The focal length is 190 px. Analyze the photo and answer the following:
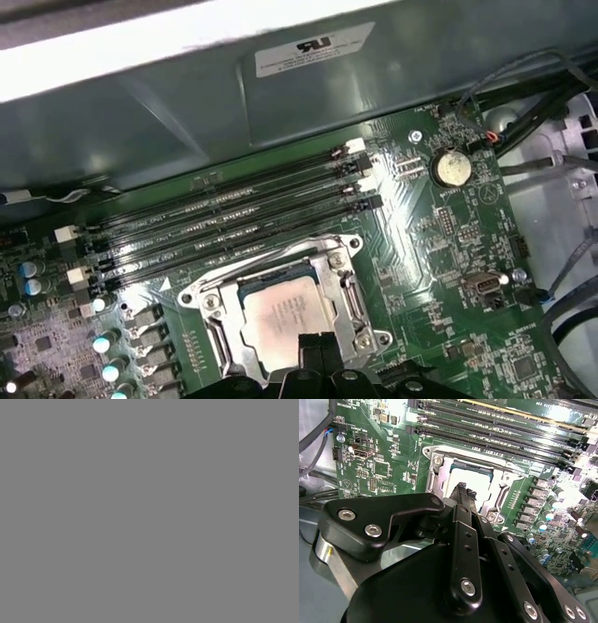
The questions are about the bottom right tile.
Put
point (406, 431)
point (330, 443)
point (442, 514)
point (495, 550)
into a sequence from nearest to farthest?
point (495, 550) → point (442, 514) → point (406, 431) → point (330, 443)

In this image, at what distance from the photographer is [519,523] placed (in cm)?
20.2

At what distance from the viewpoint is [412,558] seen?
0.07 meters

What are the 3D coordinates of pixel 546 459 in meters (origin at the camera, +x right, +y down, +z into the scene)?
(0.091, -0.047, 0.170)

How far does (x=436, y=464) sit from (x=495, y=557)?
119mm

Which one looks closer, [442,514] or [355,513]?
[355,513]

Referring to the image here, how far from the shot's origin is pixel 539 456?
6.70 inches

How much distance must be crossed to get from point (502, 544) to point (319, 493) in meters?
0.23

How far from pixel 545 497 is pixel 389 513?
16.7 cm

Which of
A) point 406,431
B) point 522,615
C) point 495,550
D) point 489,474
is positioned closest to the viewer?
point 522,615

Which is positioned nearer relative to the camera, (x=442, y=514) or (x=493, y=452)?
(x=442, y=514)

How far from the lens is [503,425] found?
6.32 inches

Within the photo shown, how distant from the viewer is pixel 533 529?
0.696 feet

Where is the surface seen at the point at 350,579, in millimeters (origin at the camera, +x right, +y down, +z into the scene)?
(-34, 24, 64)

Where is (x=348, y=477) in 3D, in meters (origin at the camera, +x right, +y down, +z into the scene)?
(-0.110, -0.037, 0.205)

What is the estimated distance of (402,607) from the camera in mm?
55

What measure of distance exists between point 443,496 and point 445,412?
0.08m

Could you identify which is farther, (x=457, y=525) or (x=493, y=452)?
(x=493, y=452)

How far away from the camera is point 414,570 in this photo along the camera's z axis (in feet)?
0.23

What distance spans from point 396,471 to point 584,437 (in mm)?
174

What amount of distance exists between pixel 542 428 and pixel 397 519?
0.15m

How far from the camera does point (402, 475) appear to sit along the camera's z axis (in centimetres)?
19.6

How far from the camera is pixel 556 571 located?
240mm
